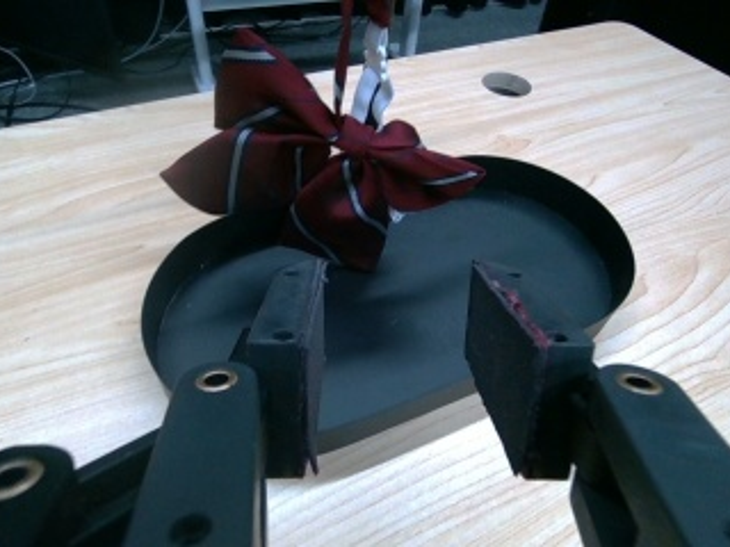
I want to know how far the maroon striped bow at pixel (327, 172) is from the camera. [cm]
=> 25.2 cm
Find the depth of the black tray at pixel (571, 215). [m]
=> 0.360 m
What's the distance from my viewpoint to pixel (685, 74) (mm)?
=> 546 mm
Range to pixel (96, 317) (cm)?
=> 28.2 cm
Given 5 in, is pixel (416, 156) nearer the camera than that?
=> no
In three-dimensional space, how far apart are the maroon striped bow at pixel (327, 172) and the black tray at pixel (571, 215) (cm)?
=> 20.0 cm
